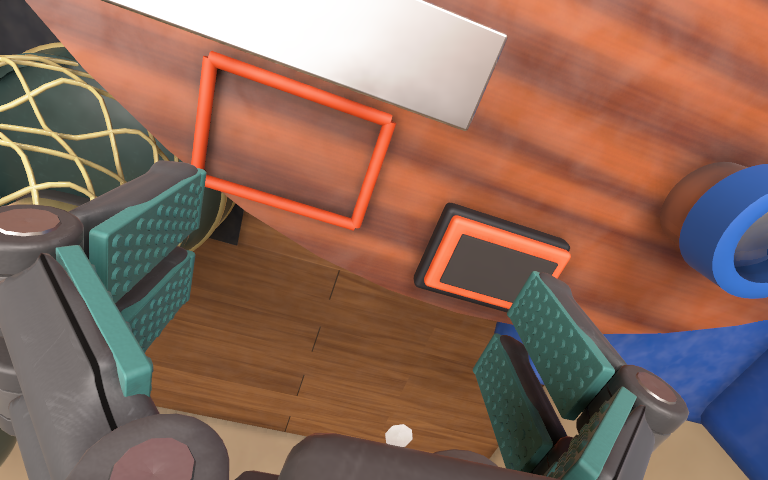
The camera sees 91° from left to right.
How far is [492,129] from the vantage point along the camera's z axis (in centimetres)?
35.3

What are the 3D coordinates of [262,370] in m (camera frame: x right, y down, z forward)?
(-0.484, 0.519, 1.497)

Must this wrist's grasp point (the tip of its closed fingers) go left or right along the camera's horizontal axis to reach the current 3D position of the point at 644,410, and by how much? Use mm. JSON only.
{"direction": "right", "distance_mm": 67}

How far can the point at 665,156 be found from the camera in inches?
14.46

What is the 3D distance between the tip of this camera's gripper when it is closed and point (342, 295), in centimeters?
122.3

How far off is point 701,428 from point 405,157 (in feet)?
3.71

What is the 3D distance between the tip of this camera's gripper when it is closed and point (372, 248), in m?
0.27

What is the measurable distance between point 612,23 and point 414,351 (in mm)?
1305

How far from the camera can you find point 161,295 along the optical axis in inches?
4.34

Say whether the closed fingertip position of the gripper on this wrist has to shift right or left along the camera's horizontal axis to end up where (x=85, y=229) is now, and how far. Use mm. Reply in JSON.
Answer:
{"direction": "left", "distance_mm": 54}

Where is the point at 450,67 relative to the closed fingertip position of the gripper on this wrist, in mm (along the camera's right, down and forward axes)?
(43, -103, 56)

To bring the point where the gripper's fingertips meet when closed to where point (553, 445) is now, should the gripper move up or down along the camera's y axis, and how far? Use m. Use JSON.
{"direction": "down", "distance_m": 0.046}

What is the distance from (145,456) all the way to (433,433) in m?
1.87

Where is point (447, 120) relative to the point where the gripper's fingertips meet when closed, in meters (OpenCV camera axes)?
(0.043, -0.080, 0.068)

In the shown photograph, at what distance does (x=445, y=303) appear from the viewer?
445 millimetres

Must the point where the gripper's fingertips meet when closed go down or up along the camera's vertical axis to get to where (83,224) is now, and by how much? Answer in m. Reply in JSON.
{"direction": "up", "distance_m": 0.019}

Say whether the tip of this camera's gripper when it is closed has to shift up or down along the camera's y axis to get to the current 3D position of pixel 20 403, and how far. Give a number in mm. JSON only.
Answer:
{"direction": "down", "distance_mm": 17}

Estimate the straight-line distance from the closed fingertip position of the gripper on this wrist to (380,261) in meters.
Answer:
0.28

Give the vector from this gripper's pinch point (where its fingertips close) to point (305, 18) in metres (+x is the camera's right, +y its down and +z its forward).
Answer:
(-0.029, -0.122, 0.045)

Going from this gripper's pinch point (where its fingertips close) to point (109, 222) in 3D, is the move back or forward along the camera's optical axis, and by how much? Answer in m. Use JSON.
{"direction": "back", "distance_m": 0.057}
